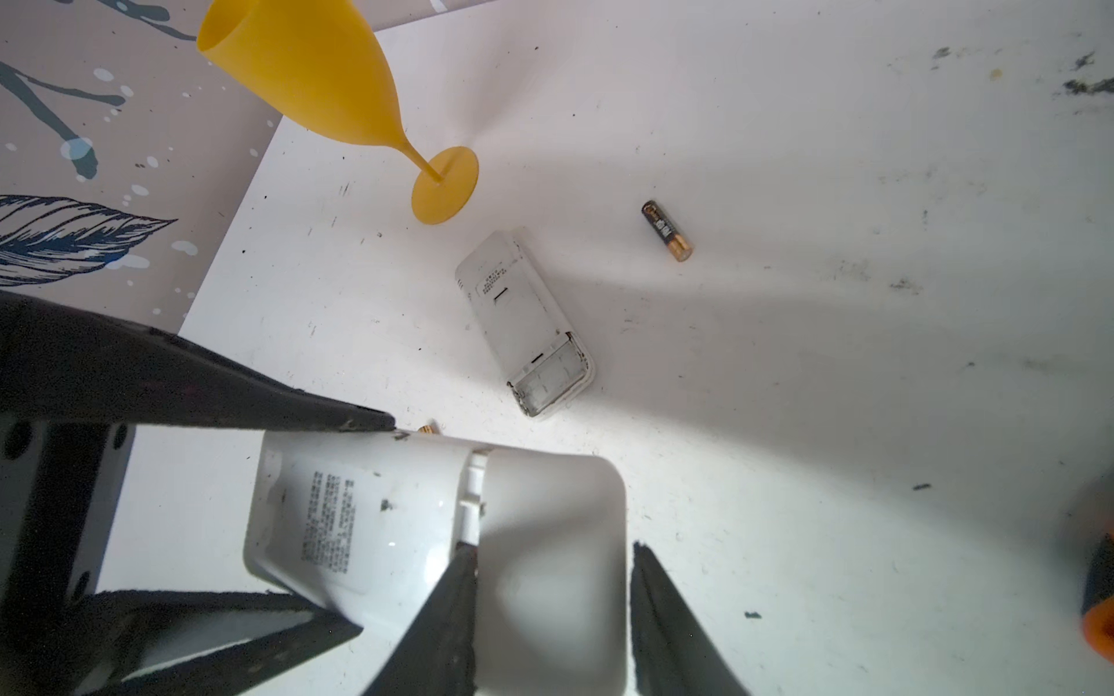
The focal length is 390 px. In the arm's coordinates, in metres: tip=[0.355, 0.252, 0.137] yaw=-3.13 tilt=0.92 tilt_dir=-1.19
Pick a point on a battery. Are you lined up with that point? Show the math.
Battery: pixel (655, 216)
Going straight down, the gripper lands at: (551, 565)
Offset right in the image ≈ 0.020 m
Offset up in the image ≈ 0.169 m
Image right, in the arm's axes = (cos(yaw), sin(yaw)) = (cos(-3.13), sin(-3.13)) = (-1.000, -0.012)
Image up, in the arm's axes = (-sin(yaw), cos(yaw)) = (0.012, -1.000)
Move = offset right × image right + offset up × image up = 0.020 × (-1.000, -0.012) + 0.169 × (0.012, -1.000) = (-0.018, -0.169) m
Goal = tip + move = (0.355, 0.252) + (-0.018, -0.169) = (0.337, 0.083) m
Length of the move = √((-0.018)² + (-0.169)²) = 0.170 m
Lined up (within 0.02 m)? 0.170 ≥ 0.02, so no
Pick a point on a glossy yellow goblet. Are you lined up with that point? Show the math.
Glossy yellow goblet: pixel (299, 51)
Going straight down, the gripper lands at: (551, 565)
Offset right in the image ≈ -0.141 m
Offset up in the image ≈ 0.231 m
Image right, in the arm's axes = (cos(yaw), sin(yaw)) = (cos(-3.13), sin(-3.13)) = (-1.000, -0.012)
Image up, in the arm's axes = (-sin(yaw), cos(yaw)) = (0.012, -1.000)
Move = offset right × image right + offset up × image up = -0.141 × (-1.000, -0.012) + 0.231 × (0.012, -1.000) = (0.144, -0.229) m
Goal = tip + move = (0.355, 0.252) + (0.144, -0.229) = (0.499, 0.023) m
Length of the move = √(0.144² + (-0.229)²) = 0.271 m
Lined up (within 0.02 m)? 0.271 ≥ 0.02, so no
